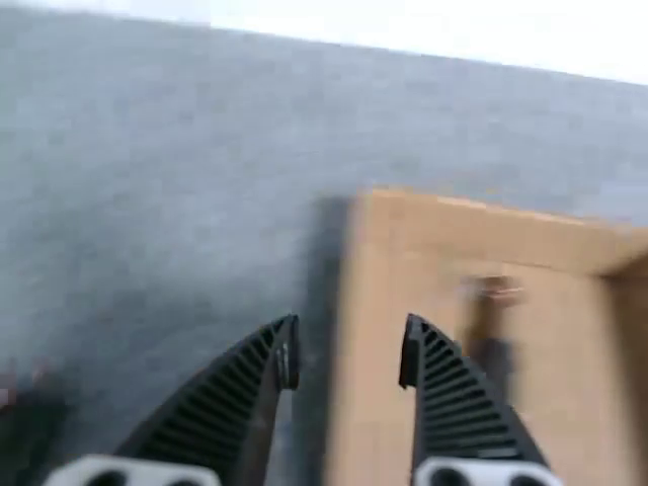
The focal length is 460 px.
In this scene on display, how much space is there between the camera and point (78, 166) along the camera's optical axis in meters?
0.259

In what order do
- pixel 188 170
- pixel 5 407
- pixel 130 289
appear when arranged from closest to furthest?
pixel 5 407 < pixel 130 289 < pixel 188 170

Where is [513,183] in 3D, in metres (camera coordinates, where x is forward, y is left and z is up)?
(0.277, -0.108, 0.036)

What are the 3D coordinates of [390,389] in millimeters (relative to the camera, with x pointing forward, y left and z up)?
(206, -25, -66)

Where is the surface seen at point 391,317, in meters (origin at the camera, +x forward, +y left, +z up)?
(0.224, -0.027, -0.036)

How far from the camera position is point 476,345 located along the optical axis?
0.210m

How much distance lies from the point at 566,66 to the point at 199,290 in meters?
0.301

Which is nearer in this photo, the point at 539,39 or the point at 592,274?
the point at 592,274

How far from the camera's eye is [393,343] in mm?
217

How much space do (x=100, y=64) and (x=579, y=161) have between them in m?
0.318

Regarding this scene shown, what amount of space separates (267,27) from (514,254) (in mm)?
232

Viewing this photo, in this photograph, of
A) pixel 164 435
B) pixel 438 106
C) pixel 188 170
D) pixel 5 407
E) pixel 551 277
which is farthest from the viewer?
pixel 438 106

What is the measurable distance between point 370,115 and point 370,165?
1.66 inches

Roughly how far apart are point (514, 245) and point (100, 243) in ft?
0.690

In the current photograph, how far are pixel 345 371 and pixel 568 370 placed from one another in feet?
0.384

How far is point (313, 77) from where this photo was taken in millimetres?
313

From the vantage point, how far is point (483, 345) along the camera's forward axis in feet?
0.676

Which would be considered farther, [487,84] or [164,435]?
[487,84]

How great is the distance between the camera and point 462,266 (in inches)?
9.49

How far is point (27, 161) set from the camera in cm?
25.8

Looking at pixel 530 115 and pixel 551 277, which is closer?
pixel 551 277

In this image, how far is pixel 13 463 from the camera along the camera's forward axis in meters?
0.170

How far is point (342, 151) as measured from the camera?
281 mm
